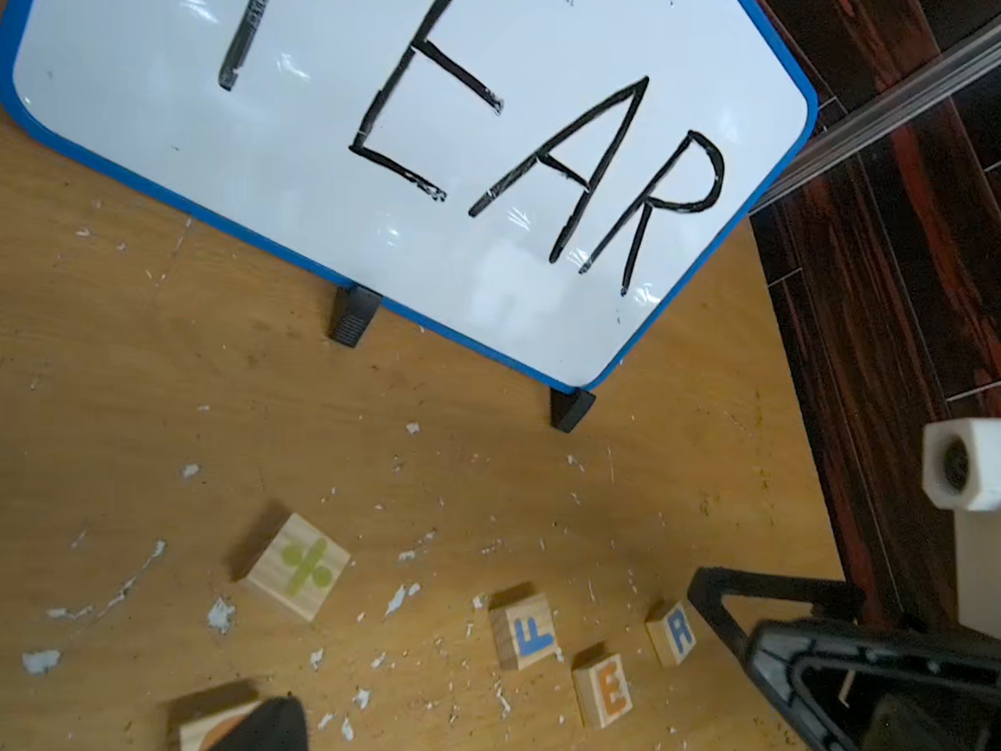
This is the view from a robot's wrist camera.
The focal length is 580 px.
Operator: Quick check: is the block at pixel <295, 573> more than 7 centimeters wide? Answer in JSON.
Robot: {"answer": false}
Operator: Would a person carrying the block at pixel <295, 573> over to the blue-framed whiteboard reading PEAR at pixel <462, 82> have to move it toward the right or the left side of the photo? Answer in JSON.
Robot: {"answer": "right"}
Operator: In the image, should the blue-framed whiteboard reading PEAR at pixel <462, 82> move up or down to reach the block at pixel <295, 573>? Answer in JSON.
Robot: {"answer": "down"}
